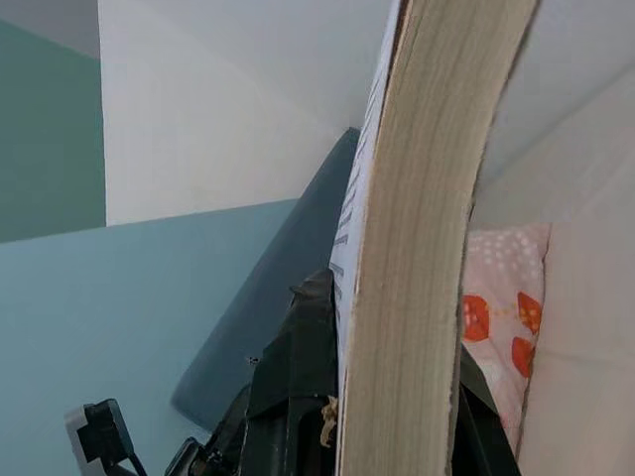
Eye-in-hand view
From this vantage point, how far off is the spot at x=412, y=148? 0.063 m
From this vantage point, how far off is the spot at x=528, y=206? 0.876 m
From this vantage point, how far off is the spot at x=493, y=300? 0.682 m
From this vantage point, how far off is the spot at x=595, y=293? 0.584 m
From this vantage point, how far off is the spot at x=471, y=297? 0.693 m
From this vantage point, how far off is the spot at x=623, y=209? 0.612 m
